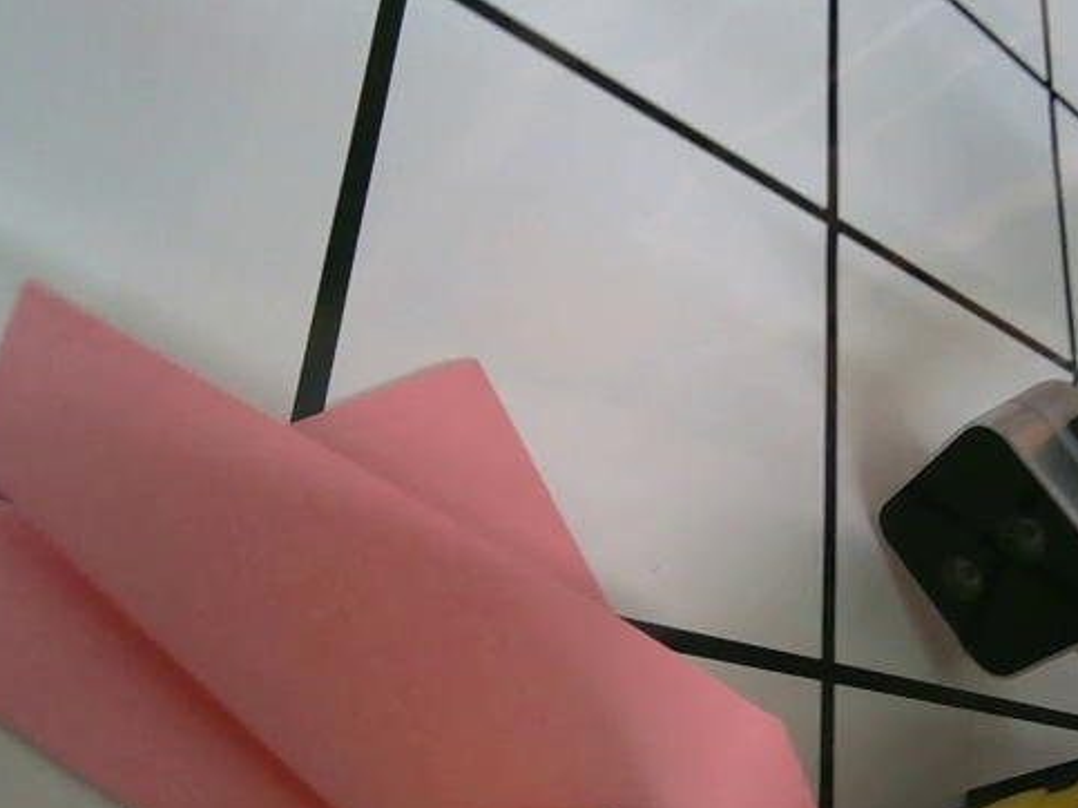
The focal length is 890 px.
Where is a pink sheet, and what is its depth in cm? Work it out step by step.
Position in the image: (436, 668)
Edge pixels: (283, 765), (531, 496)
Size in pixels = √((531 − 283)² + (765 − 496)²) = 366 px
Actual size ≈ 5.1 cm
Distance = focal length × actual size / size in pixels = 890 × 5.1 / 366 = 12.4 cm
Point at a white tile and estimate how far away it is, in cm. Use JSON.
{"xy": [947, 137], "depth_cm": 23.3}
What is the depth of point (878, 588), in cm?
17.9
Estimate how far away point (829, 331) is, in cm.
18.6
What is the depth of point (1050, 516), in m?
0.15
